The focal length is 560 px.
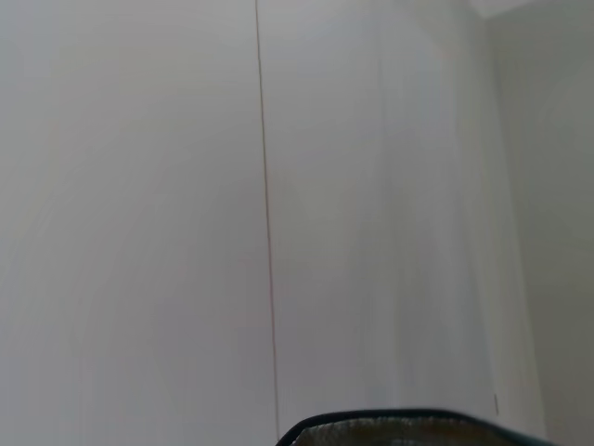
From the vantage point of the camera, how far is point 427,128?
1.18m

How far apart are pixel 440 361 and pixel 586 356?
2.054 feet

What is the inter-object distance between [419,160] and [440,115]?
206 millimetres

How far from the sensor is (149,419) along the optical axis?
507 millimetres

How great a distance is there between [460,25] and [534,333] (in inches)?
32.91

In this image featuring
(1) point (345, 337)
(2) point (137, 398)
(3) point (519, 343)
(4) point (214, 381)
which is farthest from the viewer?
(3) point (519, 343)

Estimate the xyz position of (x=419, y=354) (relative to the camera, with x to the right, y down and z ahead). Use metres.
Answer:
(0.214, 0.215, 0.947)

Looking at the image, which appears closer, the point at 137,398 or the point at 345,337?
the point at 137,398

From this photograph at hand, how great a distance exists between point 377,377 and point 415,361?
0.13 metres

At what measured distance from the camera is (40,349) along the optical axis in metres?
0.44

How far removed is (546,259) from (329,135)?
93.1 cm

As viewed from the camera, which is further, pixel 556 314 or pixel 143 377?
pixel 556 314

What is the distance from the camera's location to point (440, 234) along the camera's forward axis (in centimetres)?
112.3

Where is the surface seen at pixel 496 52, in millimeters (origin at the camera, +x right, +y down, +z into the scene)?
(616, -520, 1713)

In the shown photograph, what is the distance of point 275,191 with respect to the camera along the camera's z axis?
28.34 inches

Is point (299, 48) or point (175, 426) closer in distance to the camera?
point (175, 426)

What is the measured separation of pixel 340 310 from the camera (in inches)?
30.90

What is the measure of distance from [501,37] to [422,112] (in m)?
0.73

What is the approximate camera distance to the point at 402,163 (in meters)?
1.05

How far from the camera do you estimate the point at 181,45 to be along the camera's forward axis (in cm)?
63.6

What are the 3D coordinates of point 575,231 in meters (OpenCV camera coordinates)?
(0.742, 0.016, 1.487)

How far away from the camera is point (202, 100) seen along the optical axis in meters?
0.65

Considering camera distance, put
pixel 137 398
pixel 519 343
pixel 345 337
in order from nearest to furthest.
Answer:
pixel 137 398 → pixel 345 337 → pixel 519 343
